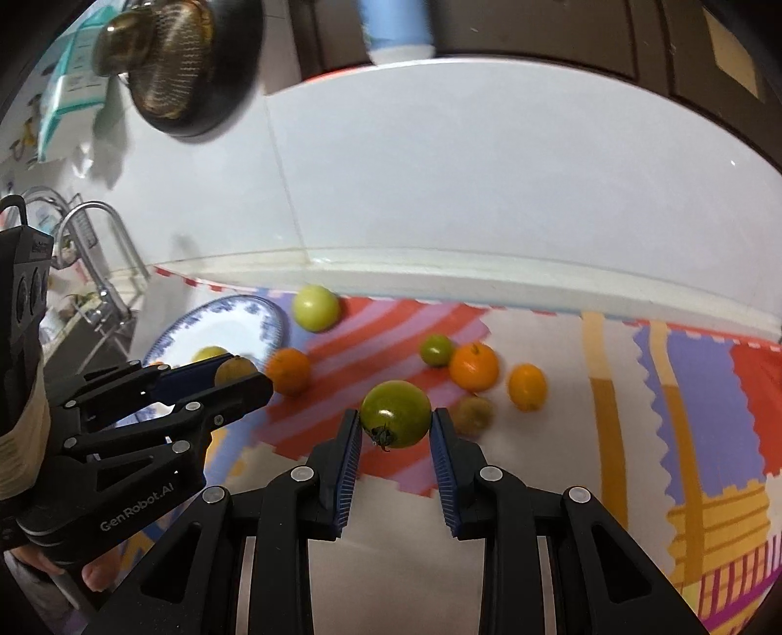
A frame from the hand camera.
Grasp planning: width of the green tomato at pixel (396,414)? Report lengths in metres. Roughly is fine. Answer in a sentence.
In reality, the green tomato at pixel (396,414) is 0.03 m wide.
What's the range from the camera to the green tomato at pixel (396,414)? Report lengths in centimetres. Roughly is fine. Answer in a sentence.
The distance between the lens and the green tomato at pixel (396,414) is 11 cm.
